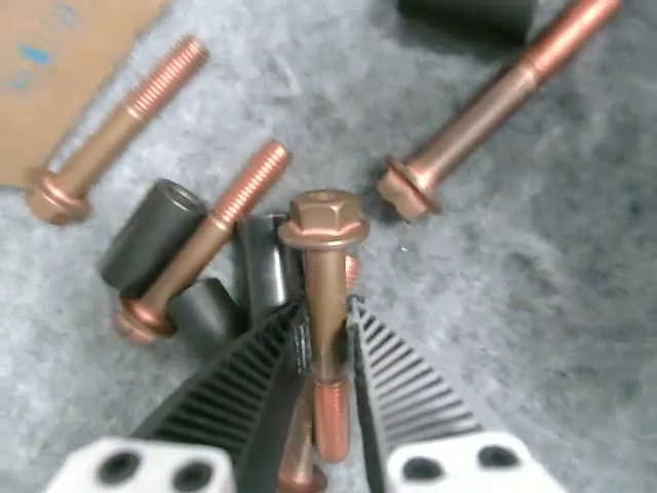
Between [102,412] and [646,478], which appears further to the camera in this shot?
[102,412]

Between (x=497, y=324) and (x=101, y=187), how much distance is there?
0.426 feet

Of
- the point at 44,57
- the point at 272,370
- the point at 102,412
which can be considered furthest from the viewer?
the point at 102,412

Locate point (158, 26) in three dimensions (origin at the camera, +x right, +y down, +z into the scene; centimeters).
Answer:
(-5.3, -6.9, 14.5)

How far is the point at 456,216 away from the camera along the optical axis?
4.90 inches

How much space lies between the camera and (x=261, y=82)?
0.138 m

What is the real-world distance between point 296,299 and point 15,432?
12.0cm

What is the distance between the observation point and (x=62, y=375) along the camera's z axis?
0.158m

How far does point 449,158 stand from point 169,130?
8.7cm

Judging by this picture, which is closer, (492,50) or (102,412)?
(492,50)

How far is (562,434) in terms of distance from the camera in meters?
0.119

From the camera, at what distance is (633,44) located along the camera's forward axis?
113 mm

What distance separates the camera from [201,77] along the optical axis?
5.63 inches

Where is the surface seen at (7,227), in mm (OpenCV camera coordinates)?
(-114, -7, 163)

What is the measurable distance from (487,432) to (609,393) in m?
0.057

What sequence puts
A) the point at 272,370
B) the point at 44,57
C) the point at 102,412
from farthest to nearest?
1. the point at 102,412
2. the point at 44,57
3. the point at 272,370

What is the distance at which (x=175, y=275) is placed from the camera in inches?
5.32

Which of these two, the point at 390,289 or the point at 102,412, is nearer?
the point at 390,289

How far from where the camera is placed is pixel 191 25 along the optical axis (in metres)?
0.144

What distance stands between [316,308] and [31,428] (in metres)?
0.120

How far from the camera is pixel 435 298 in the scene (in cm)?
12.6

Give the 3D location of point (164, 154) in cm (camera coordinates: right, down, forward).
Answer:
(-5.2, -2.9, 14.7)
